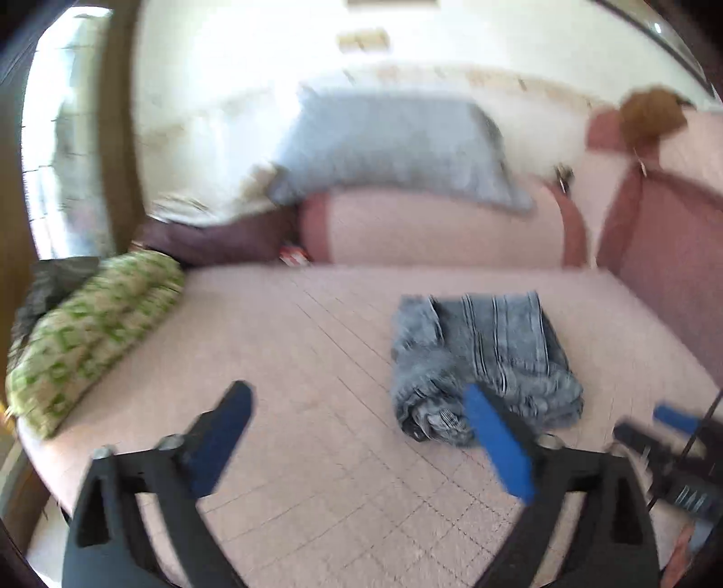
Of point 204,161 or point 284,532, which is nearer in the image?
point 284,532

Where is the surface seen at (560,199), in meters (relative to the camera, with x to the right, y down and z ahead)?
(0.576, -0.300, 0.599)

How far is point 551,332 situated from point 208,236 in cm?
75.3

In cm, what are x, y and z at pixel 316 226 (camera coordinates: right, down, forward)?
(-11.0, -20.0, 68.9)

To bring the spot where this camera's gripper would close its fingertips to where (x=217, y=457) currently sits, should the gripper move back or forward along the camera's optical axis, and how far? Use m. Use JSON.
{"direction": "back", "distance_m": 0.060}

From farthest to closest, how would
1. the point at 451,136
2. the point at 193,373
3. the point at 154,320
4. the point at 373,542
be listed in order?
the point at 451,136 → the point at 154,320 → the point at 193,373 → the point at 373,542

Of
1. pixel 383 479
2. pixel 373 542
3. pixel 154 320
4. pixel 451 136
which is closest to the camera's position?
pixel 373 542

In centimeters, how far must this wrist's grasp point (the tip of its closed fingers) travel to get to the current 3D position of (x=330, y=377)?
22.0

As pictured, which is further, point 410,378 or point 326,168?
point 326,168

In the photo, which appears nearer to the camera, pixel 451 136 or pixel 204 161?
pixel 451 136

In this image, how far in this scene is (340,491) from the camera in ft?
0.671

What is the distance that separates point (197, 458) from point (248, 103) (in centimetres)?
113.7

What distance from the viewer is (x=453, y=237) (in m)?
0.627

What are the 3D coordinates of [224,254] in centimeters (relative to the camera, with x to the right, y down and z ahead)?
(-34.4, -12.7, 64.9)

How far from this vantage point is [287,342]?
1.340ft

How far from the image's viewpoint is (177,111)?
2.634 feet

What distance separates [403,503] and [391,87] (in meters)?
1.029

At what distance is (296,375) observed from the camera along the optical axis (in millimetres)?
345

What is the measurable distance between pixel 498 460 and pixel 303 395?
0.889ft

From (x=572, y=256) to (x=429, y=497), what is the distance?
2.364 feet

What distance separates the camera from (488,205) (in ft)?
1.948

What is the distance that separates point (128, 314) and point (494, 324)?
61.0 centimetres

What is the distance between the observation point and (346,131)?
61.8cm

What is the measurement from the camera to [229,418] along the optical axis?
8.3 centimetres

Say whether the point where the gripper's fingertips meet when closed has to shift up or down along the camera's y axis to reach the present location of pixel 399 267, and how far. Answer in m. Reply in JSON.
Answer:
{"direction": "up", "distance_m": 0.123}

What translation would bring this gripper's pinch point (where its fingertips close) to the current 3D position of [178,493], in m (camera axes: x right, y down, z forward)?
(-0.044, 0.011, -0.085)

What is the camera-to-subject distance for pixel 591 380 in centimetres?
27.3
